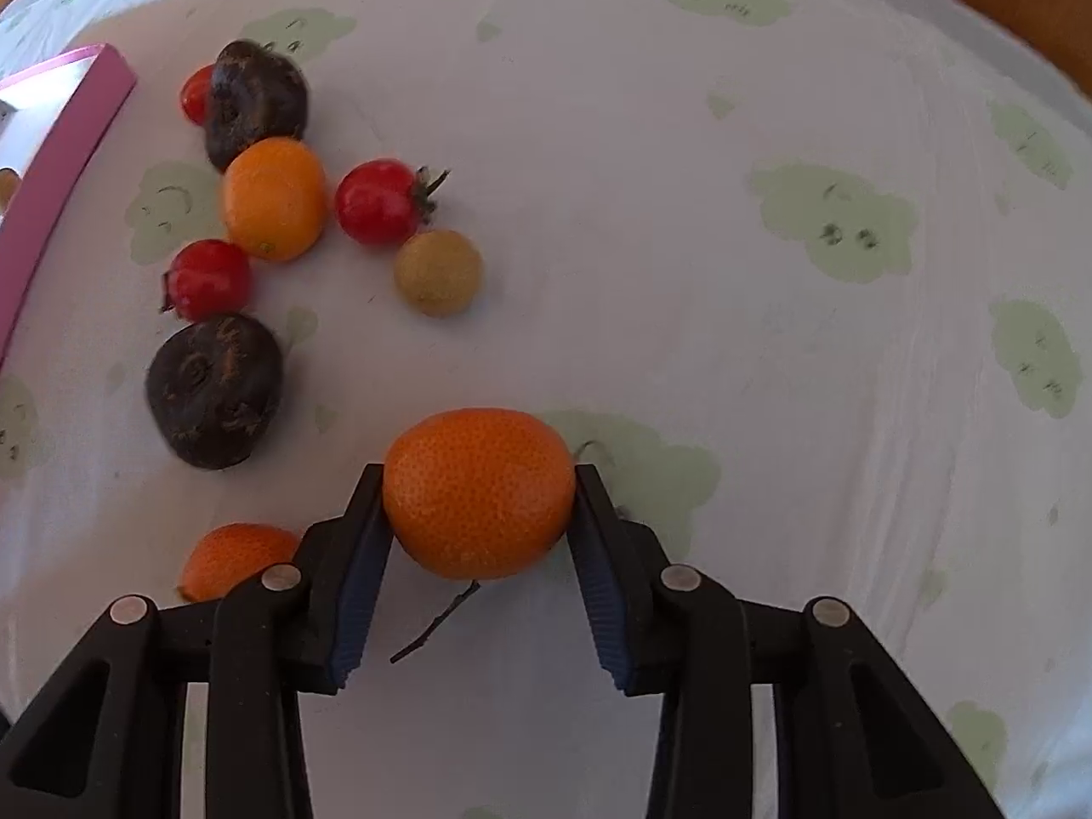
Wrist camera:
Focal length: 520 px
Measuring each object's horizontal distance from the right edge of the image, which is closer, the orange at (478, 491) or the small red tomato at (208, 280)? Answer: the orange
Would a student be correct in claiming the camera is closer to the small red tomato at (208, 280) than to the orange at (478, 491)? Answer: no
